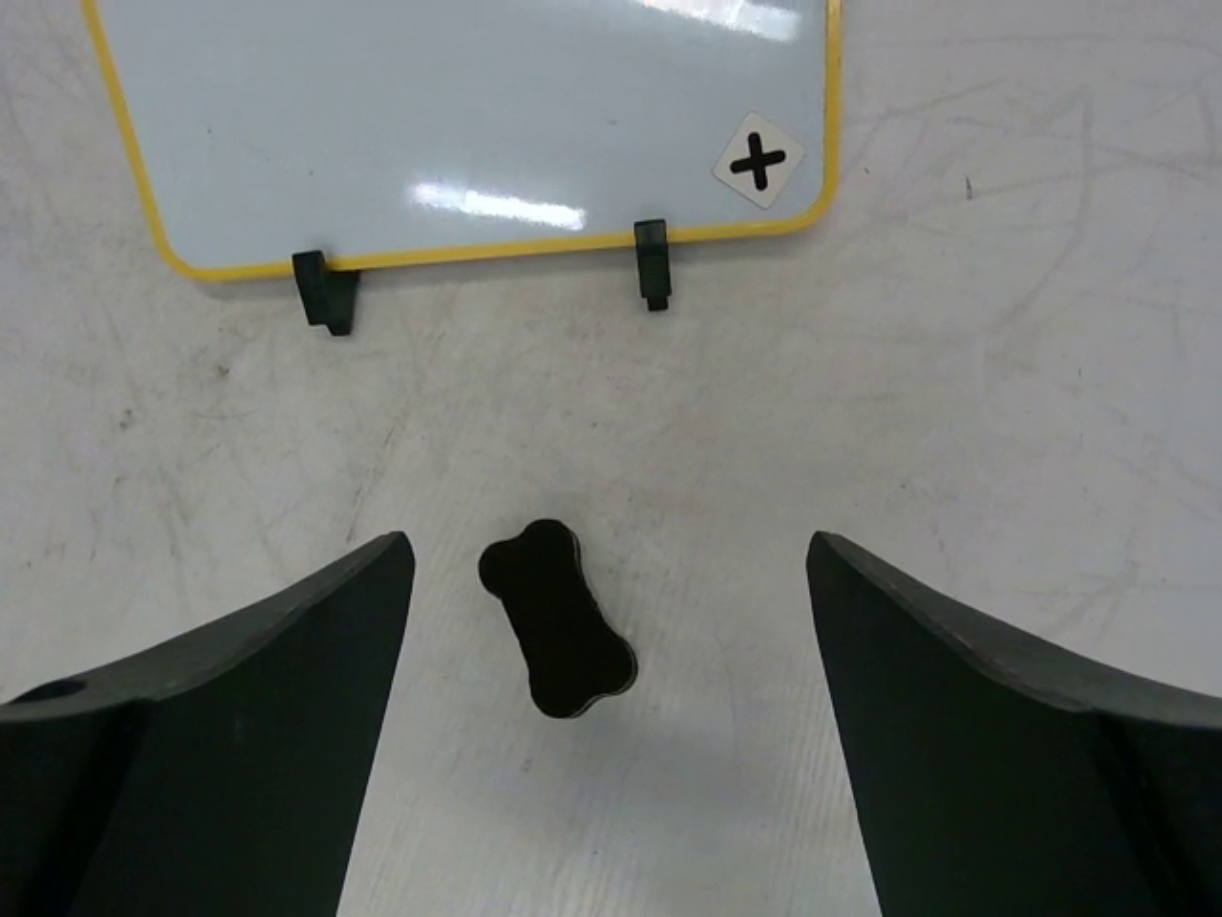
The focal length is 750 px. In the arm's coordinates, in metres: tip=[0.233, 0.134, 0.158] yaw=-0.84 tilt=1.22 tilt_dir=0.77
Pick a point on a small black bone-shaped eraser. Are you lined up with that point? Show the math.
Small black bone-shaped eraser: at (556, 619)
Where the gripper would land if lowered vertically: (653, 640)
Error right in the picture ≈ -0.034 m
Error up in the picture ≈ 0.005 m
Picture right, in the arm's axes = (cos(yaw), sin(yaw)) = (cos(-0.84), sin(-0.84)) = (0.667, -0.745)
Picture up, in the arm's axes = (-sin(yaw), cos(yaw)) = (0.745, 0.667)
Move = error right × picture right + error up × picture up = -0.034 × (0.667, -0.745) + 0.005 × (0.745, 0.667) = (-0.019, 0.029) m
Goal = tip + move = (0.233, 0.134) + (-0.019, 0.029) = (0.214, 0.163) m
Length of the move = √((-0.019)² + 0.029²) = 0.035 m
Lined up (within 0.02 m)? 0.035 ≥ 0.02, so no
